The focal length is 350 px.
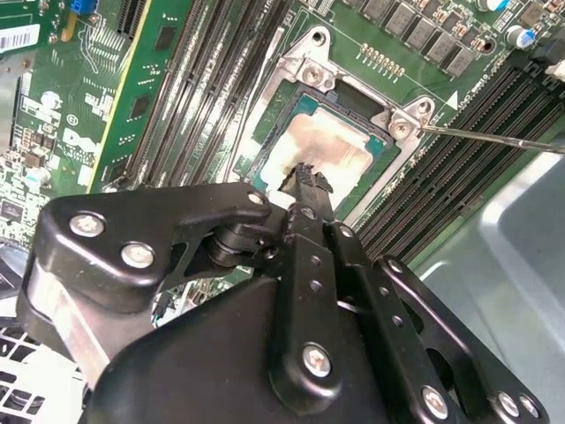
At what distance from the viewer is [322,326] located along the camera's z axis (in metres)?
0.070

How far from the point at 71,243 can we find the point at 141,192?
0.026 m

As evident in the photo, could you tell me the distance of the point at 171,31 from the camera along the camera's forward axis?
0.130m

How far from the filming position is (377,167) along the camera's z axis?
173 millimetres

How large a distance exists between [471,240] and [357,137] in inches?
3.39

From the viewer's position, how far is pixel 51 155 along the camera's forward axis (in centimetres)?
17.7

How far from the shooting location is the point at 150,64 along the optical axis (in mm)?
131

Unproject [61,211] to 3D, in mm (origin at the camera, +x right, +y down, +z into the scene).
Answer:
(-43, 0, 68)

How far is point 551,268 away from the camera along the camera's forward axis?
14.3 cm

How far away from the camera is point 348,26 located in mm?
139

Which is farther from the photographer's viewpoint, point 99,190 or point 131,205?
point 99,190

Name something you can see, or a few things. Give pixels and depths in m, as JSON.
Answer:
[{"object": "thin metal lever rod", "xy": [493, 139], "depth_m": 0.118}]

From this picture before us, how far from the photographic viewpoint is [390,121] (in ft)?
0.510

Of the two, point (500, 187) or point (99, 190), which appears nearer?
point (99, 190)

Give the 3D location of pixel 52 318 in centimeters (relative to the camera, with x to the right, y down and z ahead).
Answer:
(-4.5, 2.1, 6.9)

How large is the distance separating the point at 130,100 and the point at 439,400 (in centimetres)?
13.5

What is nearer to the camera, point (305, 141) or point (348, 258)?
point (348, 258)

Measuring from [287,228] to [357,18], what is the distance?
0.298 ft
